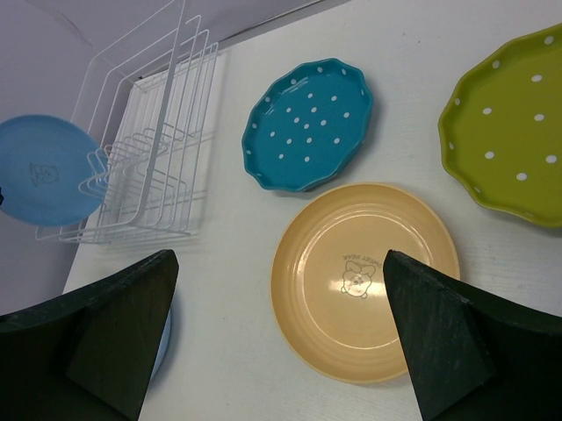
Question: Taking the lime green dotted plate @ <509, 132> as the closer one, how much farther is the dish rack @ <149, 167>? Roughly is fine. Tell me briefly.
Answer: Something like 14 centimetres.

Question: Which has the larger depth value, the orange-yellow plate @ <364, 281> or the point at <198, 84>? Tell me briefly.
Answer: The point at <198, 84>.

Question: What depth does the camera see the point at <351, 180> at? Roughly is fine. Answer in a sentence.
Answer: Its depth is about 41 centimetres.

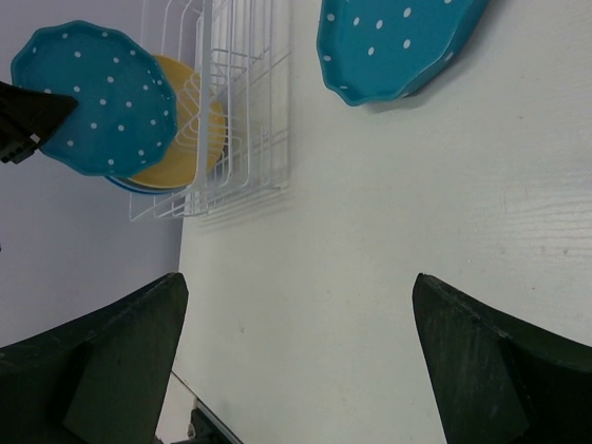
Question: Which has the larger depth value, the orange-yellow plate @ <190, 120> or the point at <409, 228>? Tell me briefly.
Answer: The orange-yellow plate @ <190, 120>.

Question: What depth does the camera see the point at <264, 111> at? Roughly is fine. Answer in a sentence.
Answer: Its depth is about 56 centimetres.

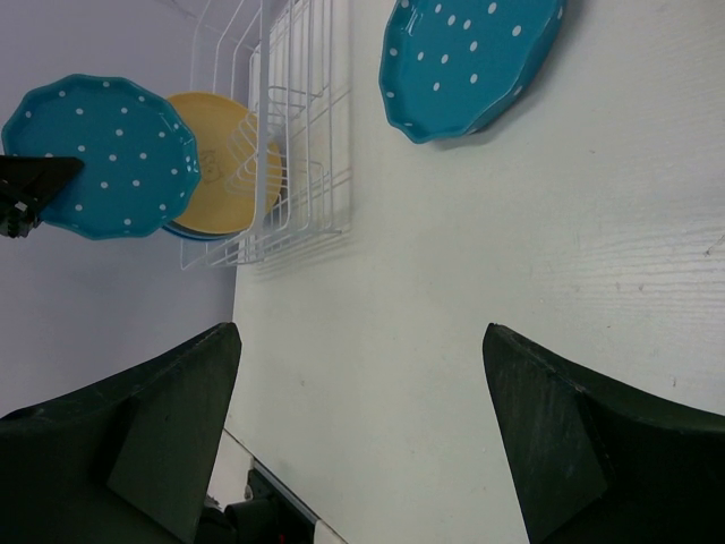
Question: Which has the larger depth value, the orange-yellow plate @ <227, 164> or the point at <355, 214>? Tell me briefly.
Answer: The orange-yellow plate @ <227, 164>.

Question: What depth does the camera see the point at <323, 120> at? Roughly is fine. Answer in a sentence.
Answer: Its depth is about 58 centimetres.

